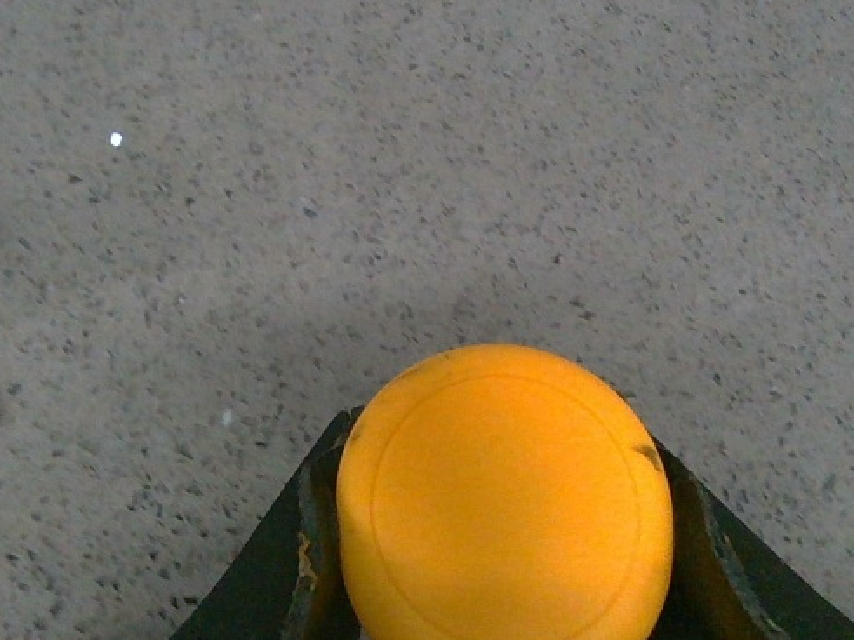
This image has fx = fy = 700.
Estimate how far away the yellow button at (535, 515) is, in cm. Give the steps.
Real size ≈ 3.5 cm
Edges: (340, 515), (670, 515)
Apparent size = 670 − 340 = 330 px
Depth = focal length × real size / apparent size = 700 × 3.5 / 330 = 7.4 cm
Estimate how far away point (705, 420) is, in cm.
17.8
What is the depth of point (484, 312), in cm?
18.5
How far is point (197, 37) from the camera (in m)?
0.22
